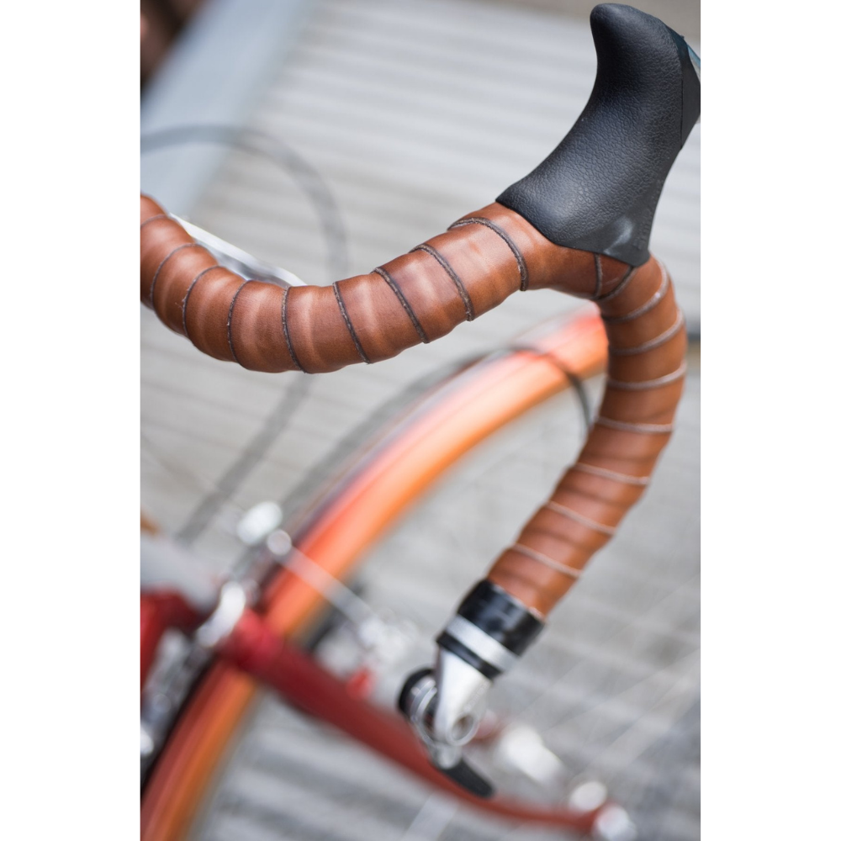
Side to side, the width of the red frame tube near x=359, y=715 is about 2.5 cm.
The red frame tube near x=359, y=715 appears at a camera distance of 76.8 cm.
